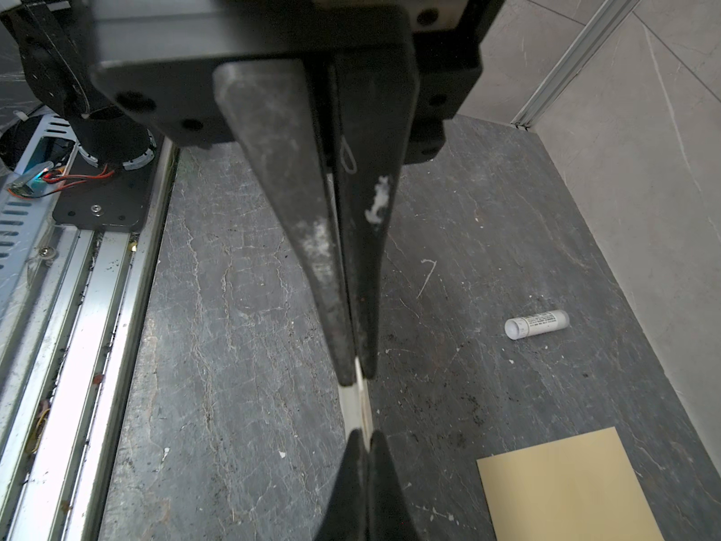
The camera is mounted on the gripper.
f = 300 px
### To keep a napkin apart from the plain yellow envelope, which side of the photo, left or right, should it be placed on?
left

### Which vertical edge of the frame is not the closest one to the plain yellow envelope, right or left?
left

